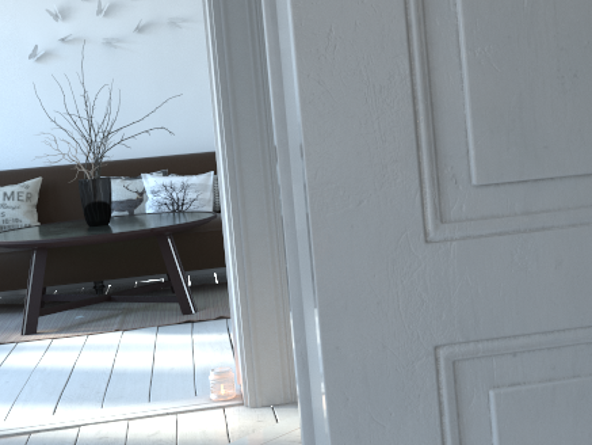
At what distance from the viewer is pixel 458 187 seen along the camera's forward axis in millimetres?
1299

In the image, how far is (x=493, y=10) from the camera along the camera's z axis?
128 centimetres

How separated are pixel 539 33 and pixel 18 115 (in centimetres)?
724

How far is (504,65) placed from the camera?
50.6 inches

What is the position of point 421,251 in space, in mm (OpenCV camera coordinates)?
(136, 32, 1293)

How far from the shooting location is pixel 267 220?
4.35 m

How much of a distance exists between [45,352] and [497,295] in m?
4.96

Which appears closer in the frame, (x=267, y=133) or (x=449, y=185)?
(x=449, y=185)

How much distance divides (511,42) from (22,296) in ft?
23.7

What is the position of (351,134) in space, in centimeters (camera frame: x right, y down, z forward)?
(6, -9, 128)

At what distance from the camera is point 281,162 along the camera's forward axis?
1631 mm

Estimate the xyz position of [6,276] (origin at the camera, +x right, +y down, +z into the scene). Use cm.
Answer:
(-168, 30, 730)

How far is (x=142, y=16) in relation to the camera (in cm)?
822

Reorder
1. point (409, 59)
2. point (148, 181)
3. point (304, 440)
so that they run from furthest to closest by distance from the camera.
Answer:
point (148, 181)
point (304, 440)
point (409, 59)

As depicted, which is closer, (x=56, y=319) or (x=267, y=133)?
(x=267, y=133)

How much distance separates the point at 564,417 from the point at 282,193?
512mm

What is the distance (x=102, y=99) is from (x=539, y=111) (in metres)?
7.16

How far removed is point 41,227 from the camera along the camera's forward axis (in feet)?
24.1

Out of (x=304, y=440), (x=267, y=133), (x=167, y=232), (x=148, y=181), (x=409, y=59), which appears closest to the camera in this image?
(x=409, y=59)

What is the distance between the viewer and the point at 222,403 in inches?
176

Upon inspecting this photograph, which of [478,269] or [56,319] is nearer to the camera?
[478,269]

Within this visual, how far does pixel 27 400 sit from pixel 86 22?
3.85 m

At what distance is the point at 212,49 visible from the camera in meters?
4.33
